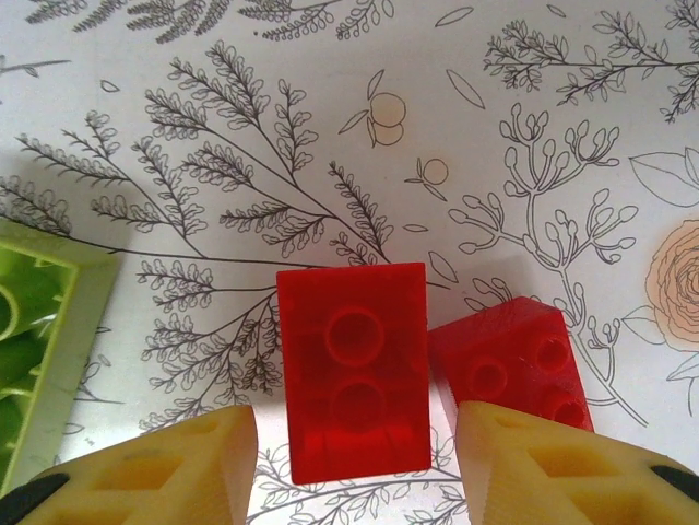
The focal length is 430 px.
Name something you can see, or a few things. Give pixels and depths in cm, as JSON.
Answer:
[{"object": "red brick", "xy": [354, 372], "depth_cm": 9.4}, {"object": "green brick", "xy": [33, 350], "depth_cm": 9.7}]

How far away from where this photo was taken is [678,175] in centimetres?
12.2

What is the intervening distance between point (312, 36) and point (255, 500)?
124mm

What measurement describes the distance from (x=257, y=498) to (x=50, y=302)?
0.241ft

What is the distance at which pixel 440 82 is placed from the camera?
11.2 centimetres

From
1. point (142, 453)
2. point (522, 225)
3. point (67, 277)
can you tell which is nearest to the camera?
point (142, 453)

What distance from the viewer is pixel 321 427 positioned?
0.093 metres

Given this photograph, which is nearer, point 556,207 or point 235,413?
point 235,413

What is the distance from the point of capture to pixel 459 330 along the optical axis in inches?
4.36

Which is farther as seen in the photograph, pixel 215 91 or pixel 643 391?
pixel 643 391

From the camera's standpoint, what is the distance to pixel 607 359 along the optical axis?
0.410ft

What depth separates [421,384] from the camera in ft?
0.310

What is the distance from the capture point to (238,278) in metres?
0.111

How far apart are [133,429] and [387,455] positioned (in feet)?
0.222

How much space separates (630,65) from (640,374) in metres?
0.089

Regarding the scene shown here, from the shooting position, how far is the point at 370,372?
0.094m

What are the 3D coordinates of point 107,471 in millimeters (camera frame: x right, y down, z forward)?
(-37, 32, 64)

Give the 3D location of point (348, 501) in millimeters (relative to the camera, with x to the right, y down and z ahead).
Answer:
(-1, 68, 120)
